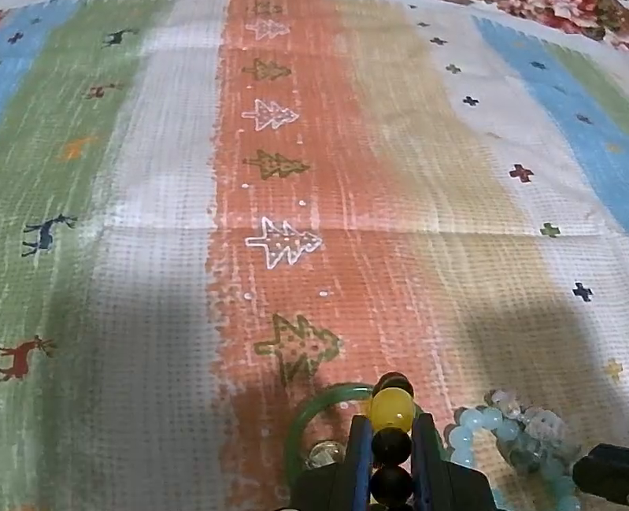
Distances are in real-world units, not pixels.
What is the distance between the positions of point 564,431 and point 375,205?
0.592ft

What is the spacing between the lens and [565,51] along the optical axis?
0.609 m

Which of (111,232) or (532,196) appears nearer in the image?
(111,232)

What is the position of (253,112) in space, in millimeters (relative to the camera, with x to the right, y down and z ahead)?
(-49, -110, 362)

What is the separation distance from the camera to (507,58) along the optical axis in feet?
1.715

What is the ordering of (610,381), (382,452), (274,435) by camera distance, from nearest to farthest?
(382,452) < (274,435) < (610,381)

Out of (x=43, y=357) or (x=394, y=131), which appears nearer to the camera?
(x=43, y=357)

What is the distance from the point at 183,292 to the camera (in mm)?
248

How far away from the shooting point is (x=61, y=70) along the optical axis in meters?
0.378

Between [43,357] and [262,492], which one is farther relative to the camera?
[43,357]

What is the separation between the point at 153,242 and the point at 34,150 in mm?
140

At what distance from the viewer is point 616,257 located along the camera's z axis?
0.317 metres

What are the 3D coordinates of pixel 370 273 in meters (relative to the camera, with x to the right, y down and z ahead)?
(0.032, 0.010, 0.274)

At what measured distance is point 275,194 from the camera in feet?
0.995

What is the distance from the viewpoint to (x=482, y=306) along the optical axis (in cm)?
27.0

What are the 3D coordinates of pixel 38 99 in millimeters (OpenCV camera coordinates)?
(-235, -135, 346)

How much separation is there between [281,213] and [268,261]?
0.038m

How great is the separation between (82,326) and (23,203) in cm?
11.1

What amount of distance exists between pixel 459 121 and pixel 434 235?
0.501 ft

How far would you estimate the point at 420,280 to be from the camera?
10.86 inches

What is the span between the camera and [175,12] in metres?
0.464

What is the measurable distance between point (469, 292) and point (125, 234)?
0.205 meters

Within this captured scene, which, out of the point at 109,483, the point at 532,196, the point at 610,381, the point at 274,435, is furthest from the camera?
the point at 532,196
